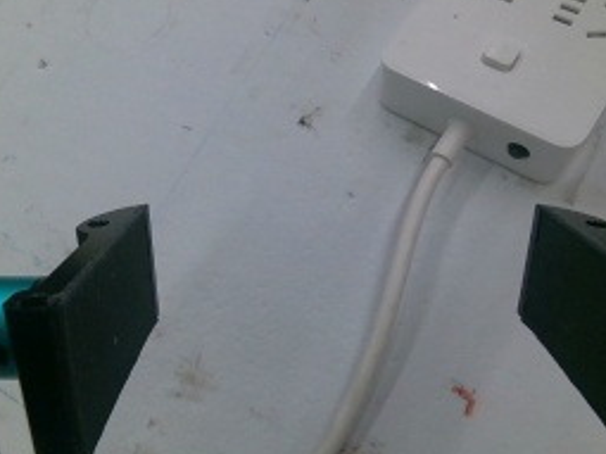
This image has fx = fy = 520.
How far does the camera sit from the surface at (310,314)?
21.0 cm
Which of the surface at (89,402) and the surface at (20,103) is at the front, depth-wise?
the surface at (89,402)
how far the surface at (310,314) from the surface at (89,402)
13.7 cm
